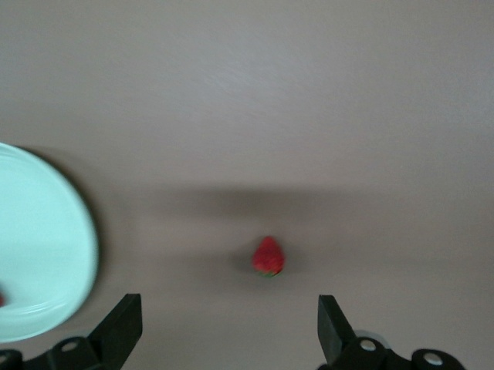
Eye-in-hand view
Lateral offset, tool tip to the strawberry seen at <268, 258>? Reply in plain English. For the strawberry seen at <268, 258>: 2.8cm to the right.
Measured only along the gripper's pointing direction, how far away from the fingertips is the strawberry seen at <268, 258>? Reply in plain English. Estimated 11.7cm.
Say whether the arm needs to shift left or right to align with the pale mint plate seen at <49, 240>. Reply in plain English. That's left.
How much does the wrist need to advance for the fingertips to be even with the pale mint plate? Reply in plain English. I'd say 13.1cm.
